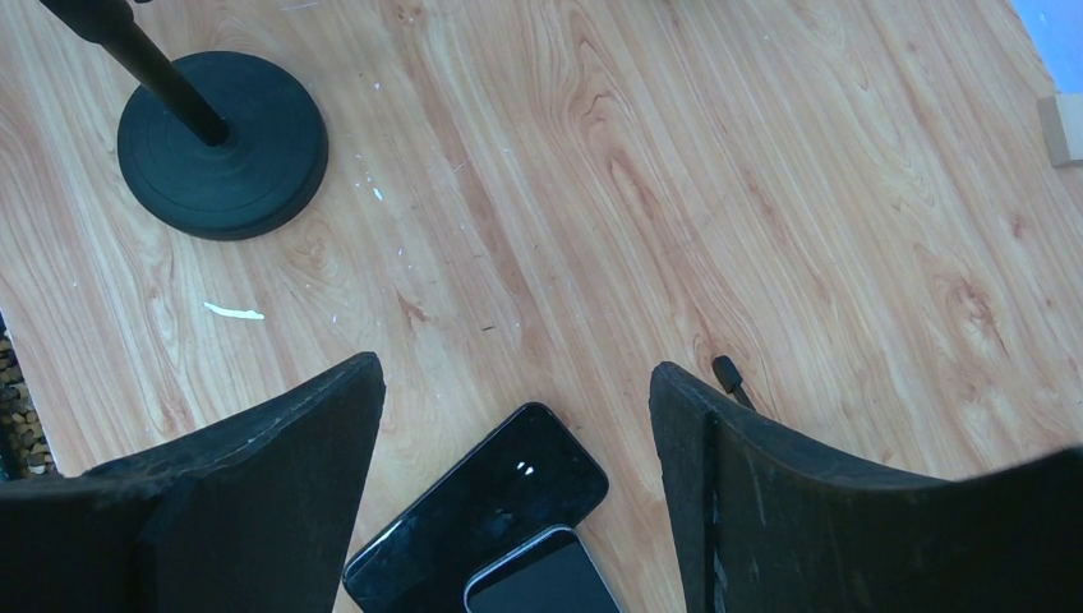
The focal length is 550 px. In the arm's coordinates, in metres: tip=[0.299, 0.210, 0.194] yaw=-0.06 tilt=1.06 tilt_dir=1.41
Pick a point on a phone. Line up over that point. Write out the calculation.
Phone: pixel (528, 484)
Where the gripper would land: (477, 385)
Gap right in the picture ~ 0.029 m
Gap up in the picture ~ -0.055 m
Picture right, in the arm's axes = (cos(yaw), sin(yaw)) = (cos(-0.06), sin(-0.06)) = (0.998, -0.060)
Picture up, in the arm's axes = (-sin(yaw), cos(yaw)) = (0.060, 0.998)
Move = gap right * picture right + gap up * picture up = 0.029 * (0.998, -0.060) + (-0.055) * (0.060, 0.998) = (0.026, -0.057) m
New position = tip + move = (0.299, 0.210) + (0.026, -0.057) = (0.325, 0.153) m
Length of the move = sqrt(0.026**2 + (-0.057)**2) = 0.063 m
Lined up before the move (within 0.02 m)? 0.063 >= 0.02, so no
